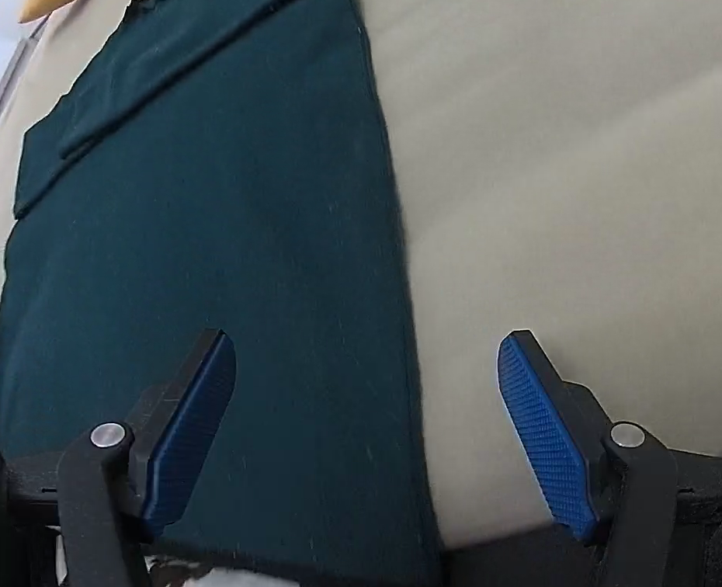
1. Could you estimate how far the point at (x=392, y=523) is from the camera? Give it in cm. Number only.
16.4
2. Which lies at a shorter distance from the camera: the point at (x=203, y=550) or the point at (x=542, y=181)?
point at (x=542, y=181)
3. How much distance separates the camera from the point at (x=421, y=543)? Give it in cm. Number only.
15.6
